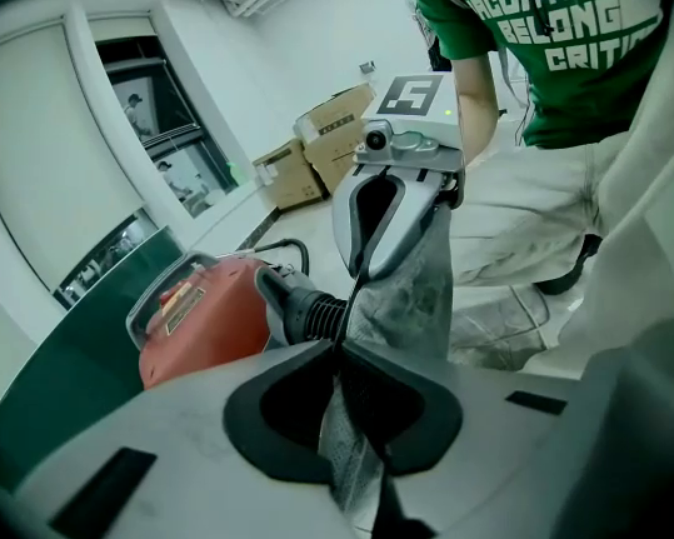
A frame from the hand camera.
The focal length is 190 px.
**Tell me if the grey dust bag at <417, 294> is nearer to the camera than 0.074 m. True or false?**
false

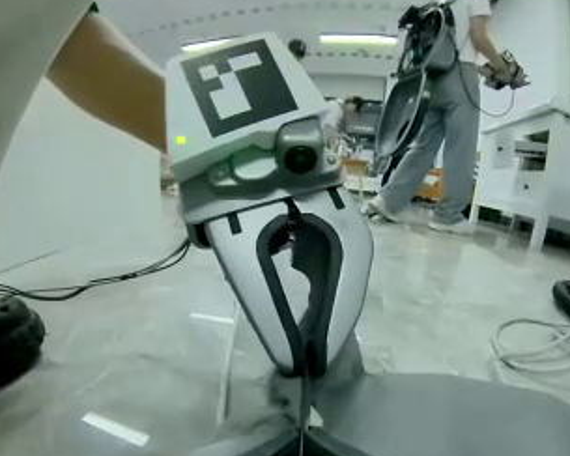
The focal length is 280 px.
**Tell me if the person at <440, 90> is nearer to the camera than 0.6 m. True or false?**
false

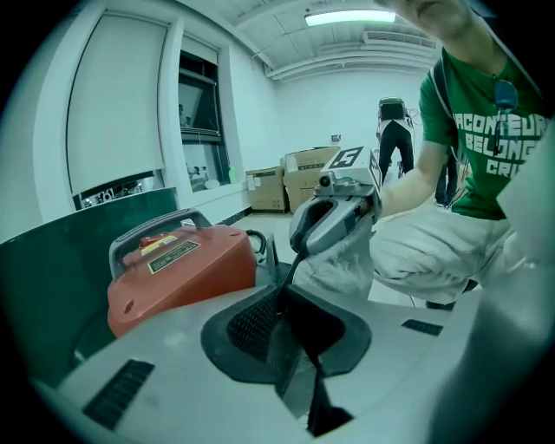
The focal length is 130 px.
**Tell me if the bag at <347, 257> is nearer to the camera than 0.08 m. True or false?**
false

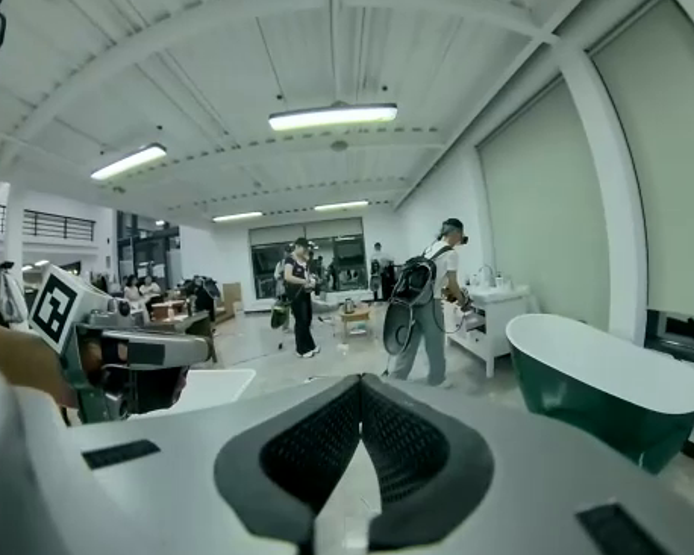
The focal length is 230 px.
**Tell me if the spot at <287, 294> is nearer to the camera than 1 m. True or false?**
false

